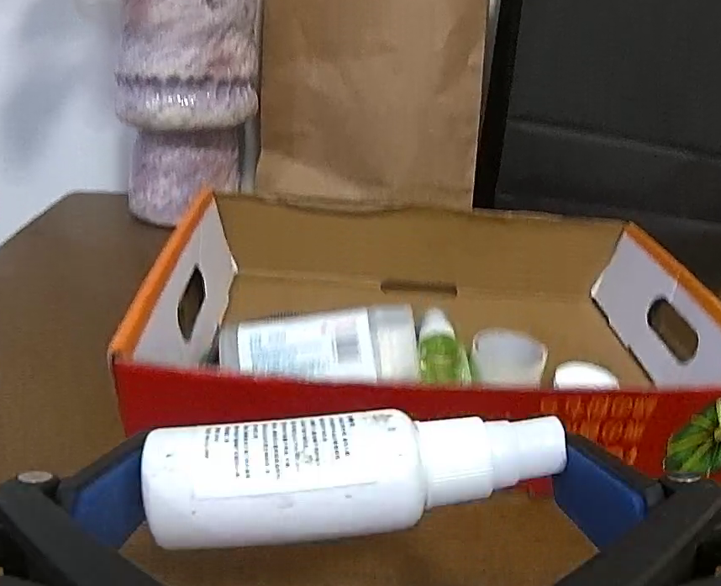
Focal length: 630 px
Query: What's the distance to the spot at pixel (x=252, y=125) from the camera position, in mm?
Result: 599mm
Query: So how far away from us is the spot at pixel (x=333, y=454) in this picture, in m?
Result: 0.125m
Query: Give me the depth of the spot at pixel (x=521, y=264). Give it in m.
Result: 0.478m
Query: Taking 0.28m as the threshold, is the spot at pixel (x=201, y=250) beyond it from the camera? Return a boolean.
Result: true
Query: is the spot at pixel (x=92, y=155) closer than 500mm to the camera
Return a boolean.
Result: false
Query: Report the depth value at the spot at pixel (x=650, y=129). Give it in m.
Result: 0.500m
